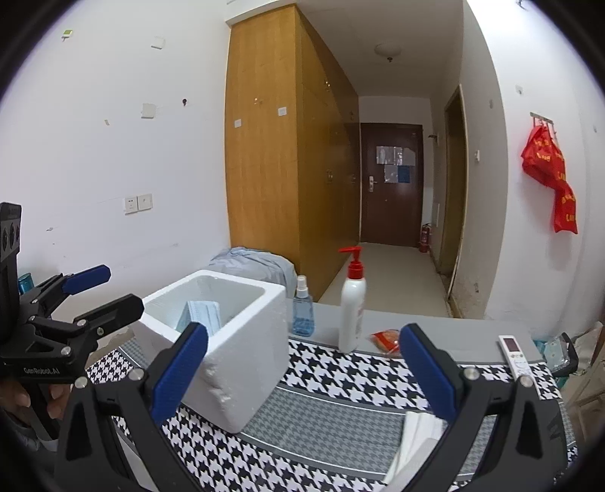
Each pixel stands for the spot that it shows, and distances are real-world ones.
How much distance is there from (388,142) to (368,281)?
2350mm

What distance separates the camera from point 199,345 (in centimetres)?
9.6

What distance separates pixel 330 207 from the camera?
83.63 inches

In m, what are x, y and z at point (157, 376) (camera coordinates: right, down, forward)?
(-0.053, 0.043, 0.064)

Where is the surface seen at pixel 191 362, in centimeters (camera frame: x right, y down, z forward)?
(-4.9, 4.6, 8.6)

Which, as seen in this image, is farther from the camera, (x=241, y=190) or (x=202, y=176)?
(x=241, y=190)

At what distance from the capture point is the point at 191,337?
9.1 cm

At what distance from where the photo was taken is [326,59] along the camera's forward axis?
163.8cm

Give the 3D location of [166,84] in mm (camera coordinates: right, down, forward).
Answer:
(-814, -1030, 911)

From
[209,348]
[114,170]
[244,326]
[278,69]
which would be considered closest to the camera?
[209,348]

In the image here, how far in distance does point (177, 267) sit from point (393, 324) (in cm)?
127.5

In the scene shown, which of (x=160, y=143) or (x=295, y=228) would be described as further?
(x=295, y=228)

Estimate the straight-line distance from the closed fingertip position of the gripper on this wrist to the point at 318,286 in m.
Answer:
1.904

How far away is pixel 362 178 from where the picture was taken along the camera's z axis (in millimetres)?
3575

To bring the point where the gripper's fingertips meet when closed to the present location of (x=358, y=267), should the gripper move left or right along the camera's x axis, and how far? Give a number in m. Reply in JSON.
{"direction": "right", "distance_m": 0.092}

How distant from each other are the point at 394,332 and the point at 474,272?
139.3cm

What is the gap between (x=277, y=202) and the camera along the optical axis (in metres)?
1.503

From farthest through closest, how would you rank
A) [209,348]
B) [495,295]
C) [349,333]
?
[495,295] > [349,333] > [209,348]

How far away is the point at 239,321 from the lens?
246 millimetres

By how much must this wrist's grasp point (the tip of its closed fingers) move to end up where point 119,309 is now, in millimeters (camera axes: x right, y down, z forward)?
(-116, -4, -20)

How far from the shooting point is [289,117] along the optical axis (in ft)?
4.203

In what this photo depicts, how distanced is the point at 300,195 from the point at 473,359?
1.330 m

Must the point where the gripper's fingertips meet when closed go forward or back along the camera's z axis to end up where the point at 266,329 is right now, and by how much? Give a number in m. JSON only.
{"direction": "forward", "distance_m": 0.159}

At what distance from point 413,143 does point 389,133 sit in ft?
1.366

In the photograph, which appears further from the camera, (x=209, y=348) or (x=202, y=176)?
(x=202, y=176)

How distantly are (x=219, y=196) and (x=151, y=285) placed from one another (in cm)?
79.4

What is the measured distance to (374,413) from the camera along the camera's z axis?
272 millimetres
